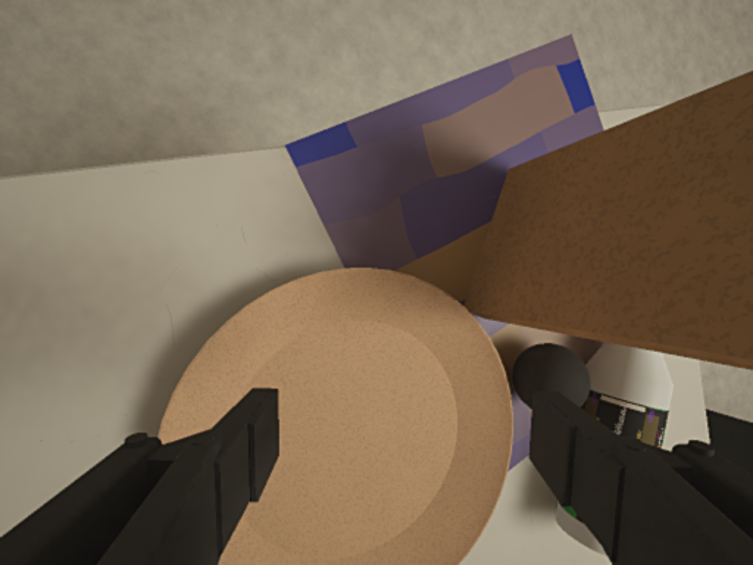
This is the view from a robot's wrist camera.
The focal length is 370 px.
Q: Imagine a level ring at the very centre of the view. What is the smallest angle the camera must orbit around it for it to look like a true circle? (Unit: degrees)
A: 19
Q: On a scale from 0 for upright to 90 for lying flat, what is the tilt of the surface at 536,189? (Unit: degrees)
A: 0
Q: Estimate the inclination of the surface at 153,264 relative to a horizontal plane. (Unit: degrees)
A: 0
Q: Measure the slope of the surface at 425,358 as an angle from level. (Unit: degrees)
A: 1
